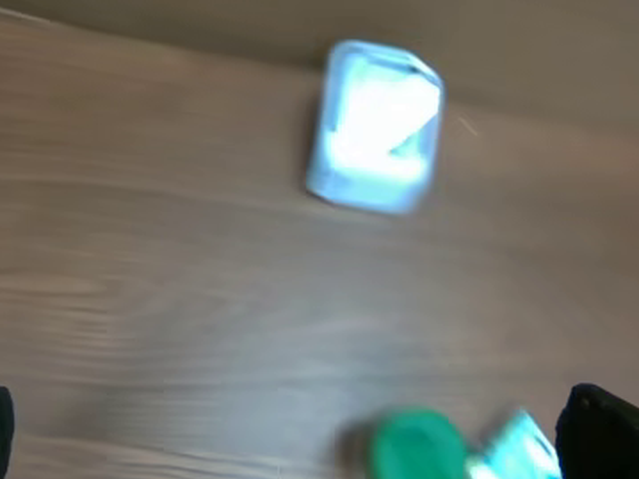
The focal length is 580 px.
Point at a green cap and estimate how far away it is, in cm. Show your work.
Pixel: (417, 449)
Edges: (367, 461), (465, 461)
Span in the image = 465 - 367 = 98 px
Actual span ≈ 6.7 cm
Depth = focal length × actual span / span in the image = 580 × 6.7 / 98 = 39.7 cm
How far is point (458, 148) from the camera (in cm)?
59.5
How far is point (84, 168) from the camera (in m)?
0.522
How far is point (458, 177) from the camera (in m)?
0.580
